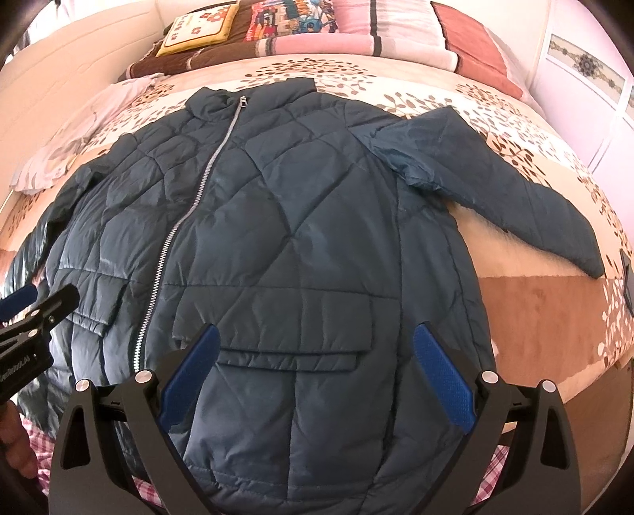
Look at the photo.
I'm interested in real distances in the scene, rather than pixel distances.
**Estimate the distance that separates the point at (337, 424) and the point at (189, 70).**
113.9 cm.

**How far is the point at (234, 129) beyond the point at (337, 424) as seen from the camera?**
18.5 cm.

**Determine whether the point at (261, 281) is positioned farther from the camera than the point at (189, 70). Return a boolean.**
False

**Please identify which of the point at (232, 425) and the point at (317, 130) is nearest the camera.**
The point at (232, 425).

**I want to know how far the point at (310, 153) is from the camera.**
25.6 cm.

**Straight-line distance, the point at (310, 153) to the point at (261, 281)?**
16.2 cm.

